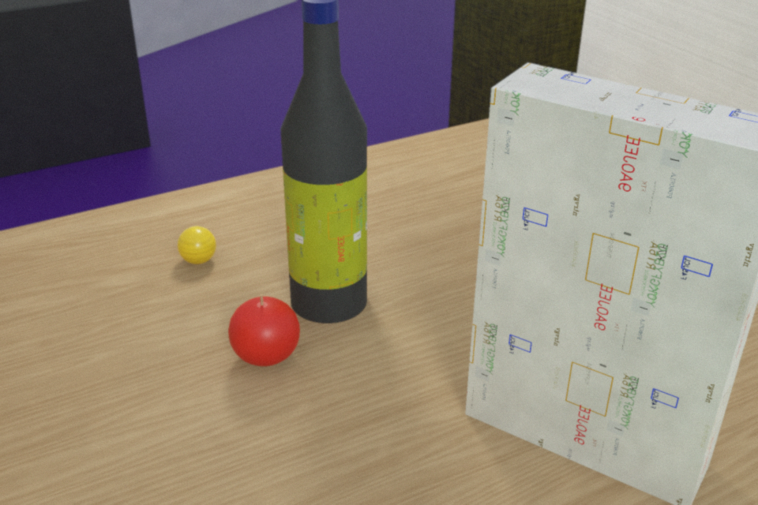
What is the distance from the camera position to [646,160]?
540mm

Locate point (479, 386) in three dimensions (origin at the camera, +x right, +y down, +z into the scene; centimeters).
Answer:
(8.1, 10.8, 70.9)

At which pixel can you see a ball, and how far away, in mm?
(197, 245), 898 mm

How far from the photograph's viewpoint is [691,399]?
23.69 inches

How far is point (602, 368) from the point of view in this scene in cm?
63.1

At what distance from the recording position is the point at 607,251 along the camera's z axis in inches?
23.02

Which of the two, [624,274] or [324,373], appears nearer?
[624,274]

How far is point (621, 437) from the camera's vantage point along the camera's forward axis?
2.137 feet

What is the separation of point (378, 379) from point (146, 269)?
297 mm

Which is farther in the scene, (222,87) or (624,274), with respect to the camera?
(222,87)

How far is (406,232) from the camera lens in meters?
0.980

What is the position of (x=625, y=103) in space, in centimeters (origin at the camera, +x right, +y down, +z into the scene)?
(15.6, -9.4, 55.4)

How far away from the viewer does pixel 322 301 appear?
32.44 inches

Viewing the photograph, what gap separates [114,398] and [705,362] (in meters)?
0.475

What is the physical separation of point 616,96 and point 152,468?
0.440 metres

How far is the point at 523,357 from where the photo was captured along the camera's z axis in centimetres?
66.9

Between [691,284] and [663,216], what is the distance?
0.049 meters

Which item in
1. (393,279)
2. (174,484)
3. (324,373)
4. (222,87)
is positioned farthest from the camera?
(222,87)
